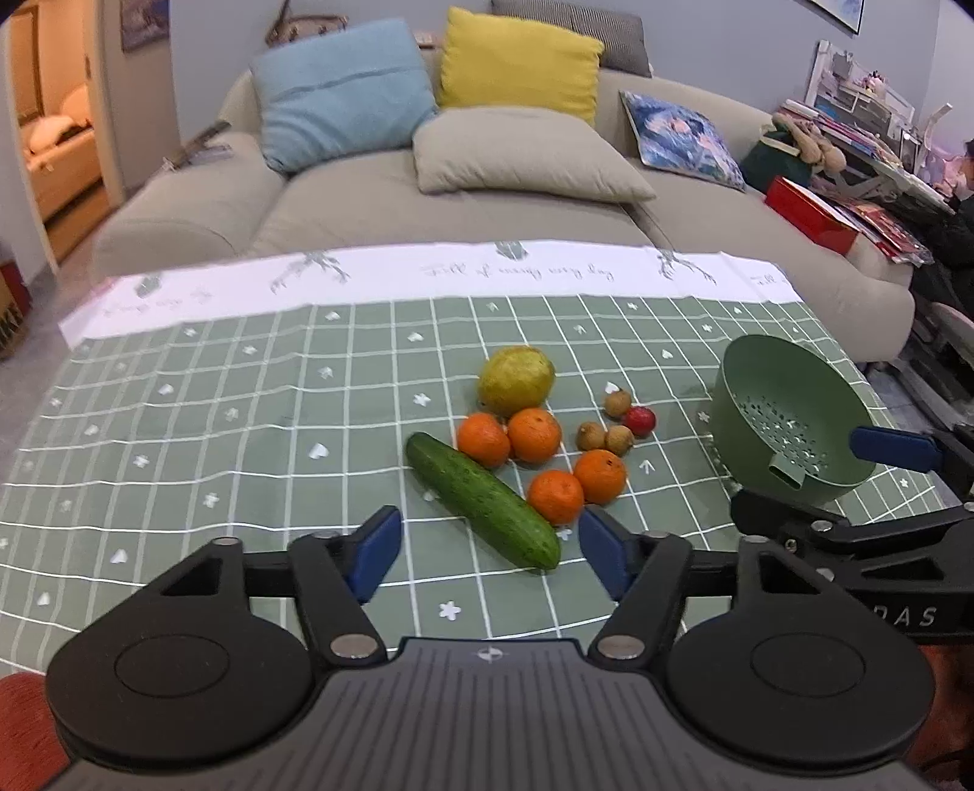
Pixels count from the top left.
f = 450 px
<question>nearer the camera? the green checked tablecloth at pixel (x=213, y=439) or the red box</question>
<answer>the green checked tablecloth</answer>
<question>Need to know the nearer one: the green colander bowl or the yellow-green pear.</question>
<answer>the yellow-green pear</answer>
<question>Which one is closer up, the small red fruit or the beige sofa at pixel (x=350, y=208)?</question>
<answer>the small red fruit</answer>
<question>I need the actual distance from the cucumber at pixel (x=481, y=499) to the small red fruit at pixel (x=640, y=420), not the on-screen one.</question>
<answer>179 mm</answer>
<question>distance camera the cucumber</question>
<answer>321 mm</answer>
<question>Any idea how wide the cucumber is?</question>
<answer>39 mm</answer>
